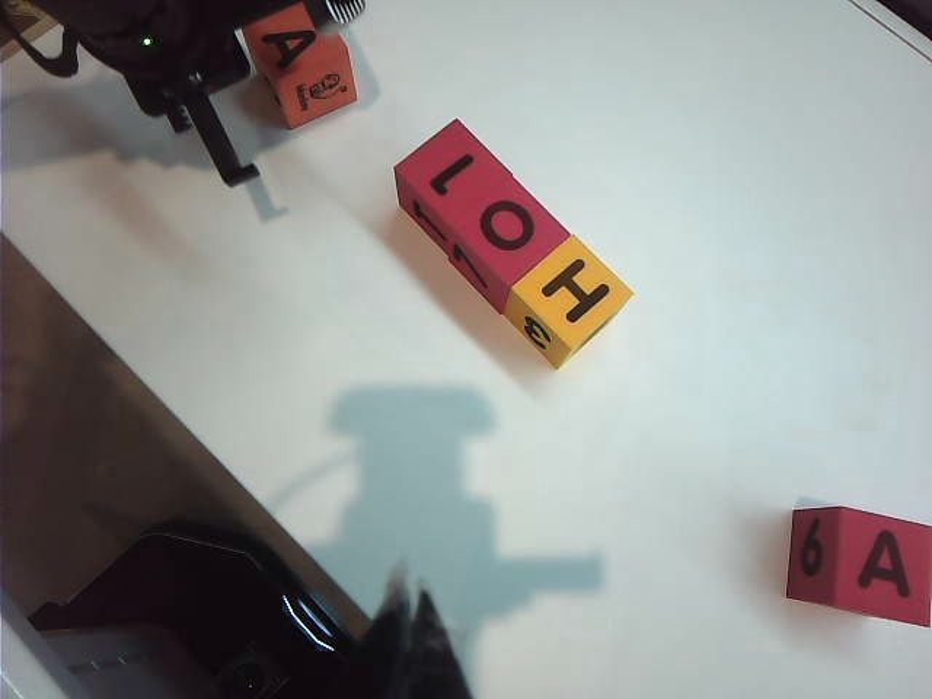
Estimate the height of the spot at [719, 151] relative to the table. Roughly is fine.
0mm.
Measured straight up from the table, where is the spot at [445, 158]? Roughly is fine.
67mm.
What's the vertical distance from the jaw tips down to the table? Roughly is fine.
295mm.
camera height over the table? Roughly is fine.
398mm.
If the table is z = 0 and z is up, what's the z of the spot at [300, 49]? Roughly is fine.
66mm.
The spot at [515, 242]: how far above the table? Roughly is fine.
67mm.
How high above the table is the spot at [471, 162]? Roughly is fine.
67mm.
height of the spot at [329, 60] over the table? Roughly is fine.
52mm.
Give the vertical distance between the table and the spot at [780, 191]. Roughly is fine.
0mm.
